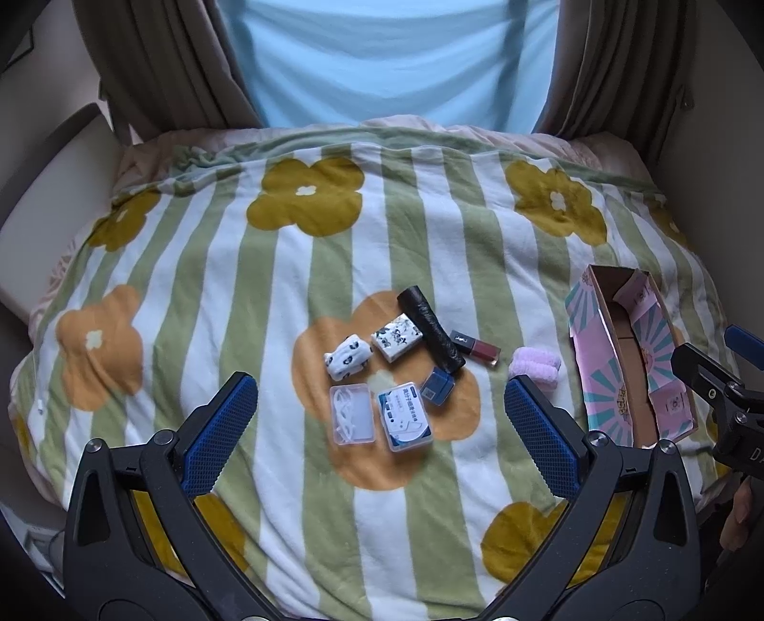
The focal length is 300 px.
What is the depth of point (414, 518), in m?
0.283
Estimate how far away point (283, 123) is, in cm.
92.9
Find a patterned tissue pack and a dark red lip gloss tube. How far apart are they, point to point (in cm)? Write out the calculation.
Patterned tissue pack: pixel (397, 338), depth ≈ 42.6 cm
Dark red lip gloss tube: pixel (474, 347), depth ≈ 42.4 cm
Gap in the image plane ≈ 11.9 cm
Depth gap = 42.6 - 42.4 = 0.2 cm
Straight-line distance = √(gap in the image plane² + depth gap²) = √(11.9² + 0.2²) = 11.9 cm
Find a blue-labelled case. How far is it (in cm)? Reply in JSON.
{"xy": [405, 422], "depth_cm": 34.7}
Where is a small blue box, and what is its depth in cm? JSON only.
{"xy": [437, 388], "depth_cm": 37.4}
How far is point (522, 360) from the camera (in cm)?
38.7
